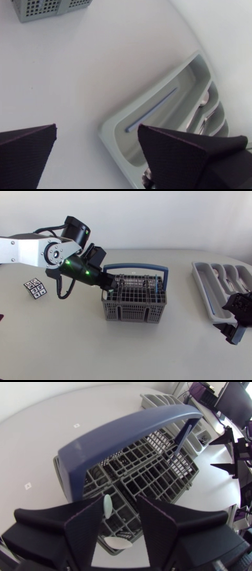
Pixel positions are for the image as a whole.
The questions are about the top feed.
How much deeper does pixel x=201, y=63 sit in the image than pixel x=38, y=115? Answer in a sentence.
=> The distance from the camera to pixel x=201, y=63 exceeds that to pixel x=38, y=115 by 0.218 m.
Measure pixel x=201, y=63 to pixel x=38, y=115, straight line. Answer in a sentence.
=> The estimated distance from pixel x=38, y=115 to pixel x=201, y=63 is 0.407 m.
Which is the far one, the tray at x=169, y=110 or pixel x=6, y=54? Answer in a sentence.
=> Of the tray at x=169, y=110 and pixel x=6, y=54, the one farther from the camera is the tray at x=169, y=110.
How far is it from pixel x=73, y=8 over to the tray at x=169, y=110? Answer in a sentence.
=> The real-world distance between pixel x=73, y=8 and the tray at x=169, y=110 is approximately 0.274 m.
